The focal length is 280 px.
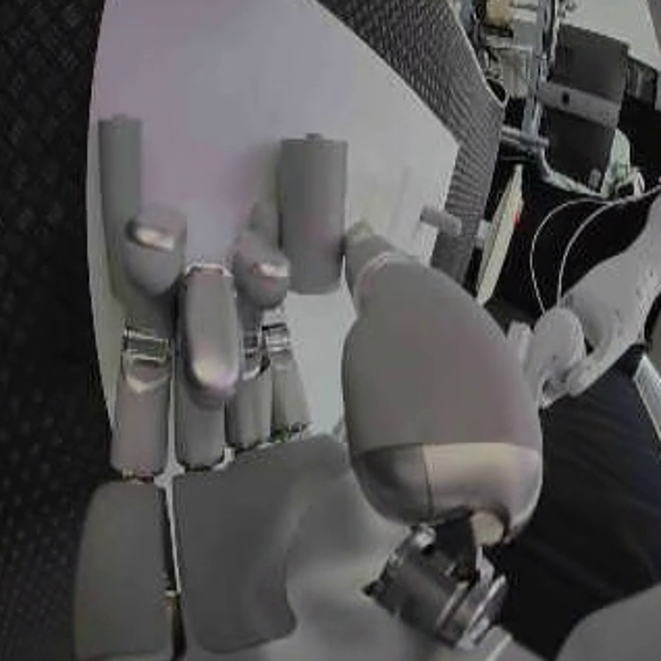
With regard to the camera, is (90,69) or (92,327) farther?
(92,327)

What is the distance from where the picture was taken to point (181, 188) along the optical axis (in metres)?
0.096

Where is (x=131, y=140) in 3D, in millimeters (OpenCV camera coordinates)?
(-62, -46, 64)

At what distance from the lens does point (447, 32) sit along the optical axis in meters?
0.207

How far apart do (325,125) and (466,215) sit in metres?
0.447

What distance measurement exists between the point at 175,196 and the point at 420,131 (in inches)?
8.94

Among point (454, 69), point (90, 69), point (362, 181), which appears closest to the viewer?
point (90, 69)

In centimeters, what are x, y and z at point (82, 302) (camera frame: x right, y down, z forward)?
(-9.9, -0.5, 8.4)

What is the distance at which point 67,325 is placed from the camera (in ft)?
0.269

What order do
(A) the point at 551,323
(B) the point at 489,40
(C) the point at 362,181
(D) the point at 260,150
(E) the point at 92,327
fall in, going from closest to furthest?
(E) the point at 92,327 < (D) the point at 260,150 < (C) the point at 362,181 < (A) the point at 551,323 < (B) the point at 489,40

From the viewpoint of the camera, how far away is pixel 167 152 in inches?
3.35

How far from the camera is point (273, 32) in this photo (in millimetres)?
93

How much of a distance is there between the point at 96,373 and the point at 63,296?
1.34 inches

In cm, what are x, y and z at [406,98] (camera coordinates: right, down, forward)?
(6.5, -15.0, 19.1)

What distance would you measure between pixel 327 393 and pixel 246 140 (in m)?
0.200

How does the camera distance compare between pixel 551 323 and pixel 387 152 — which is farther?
pixel 551 323

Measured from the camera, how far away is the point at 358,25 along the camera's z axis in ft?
0.413

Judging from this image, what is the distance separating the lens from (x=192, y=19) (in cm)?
6.7

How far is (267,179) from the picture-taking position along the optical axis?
0.414 feet

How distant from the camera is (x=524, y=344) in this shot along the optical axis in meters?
0.336

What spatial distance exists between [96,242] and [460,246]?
586 mm

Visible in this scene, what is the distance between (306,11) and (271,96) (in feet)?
0.141
